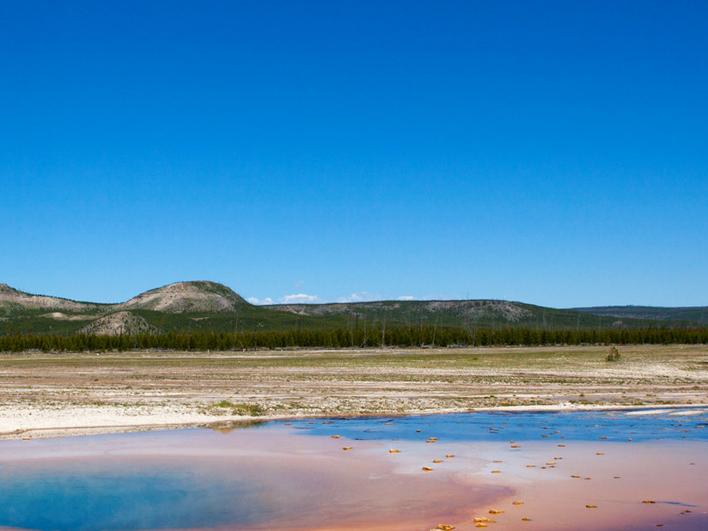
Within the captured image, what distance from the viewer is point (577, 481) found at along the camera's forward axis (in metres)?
24.2

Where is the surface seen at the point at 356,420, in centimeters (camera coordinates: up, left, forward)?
(-750, 8, 4130)

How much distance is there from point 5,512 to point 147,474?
610 centimetres

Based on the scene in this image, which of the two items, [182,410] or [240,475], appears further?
[182,410]

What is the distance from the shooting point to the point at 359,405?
159 ft

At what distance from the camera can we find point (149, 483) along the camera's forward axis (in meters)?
22.8

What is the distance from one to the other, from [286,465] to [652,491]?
1024 centimetres

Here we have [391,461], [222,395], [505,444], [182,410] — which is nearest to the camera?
[391,461]

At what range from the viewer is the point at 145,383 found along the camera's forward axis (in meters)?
64.2

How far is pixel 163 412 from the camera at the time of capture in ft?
137

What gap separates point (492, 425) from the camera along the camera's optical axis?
39207 millimetres

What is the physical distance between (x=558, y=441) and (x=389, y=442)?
6.55 meters

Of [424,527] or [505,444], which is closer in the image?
[424,527]

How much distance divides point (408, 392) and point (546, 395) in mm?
8872

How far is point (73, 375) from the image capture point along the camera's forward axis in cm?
7500

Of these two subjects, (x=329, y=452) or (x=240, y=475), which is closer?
(x=240, y=475)

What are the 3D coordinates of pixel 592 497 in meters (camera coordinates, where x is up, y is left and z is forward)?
(-5.65, -5.66, 21.72)

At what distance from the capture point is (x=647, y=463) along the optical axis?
27943 millimetres

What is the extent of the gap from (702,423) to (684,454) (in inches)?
500

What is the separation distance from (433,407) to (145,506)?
96.0 feet

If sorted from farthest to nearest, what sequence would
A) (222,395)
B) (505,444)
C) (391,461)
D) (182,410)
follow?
(222,395) → (182,410) → (505,444) → (391,461)

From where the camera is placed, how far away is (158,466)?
25.9 meters

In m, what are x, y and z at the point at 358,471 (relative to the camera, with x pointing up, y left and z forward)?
(-6.05, -0.03, 25.20)
